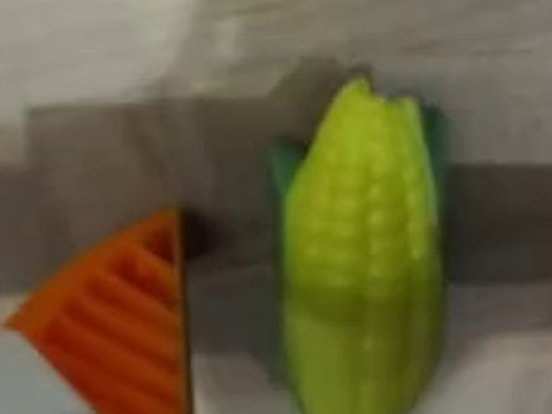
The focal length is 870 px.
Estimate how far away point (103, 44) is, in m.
0.170
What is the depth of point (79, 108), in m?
0.175
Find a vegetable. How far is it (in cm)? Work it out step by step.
Location: (362, 277)
Edge pixels: (282, 272), (441, 267)
Span in pixels = sqrt((441 - 282)^2 + (272 - 267)^2) = 159 px
True span ≈ 3.4 cm
Distance from the camera = focal length * true span / span in pixels = 870 * 3.4 / 159 = 18.6 cm
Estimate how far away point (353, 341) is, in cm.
19.0
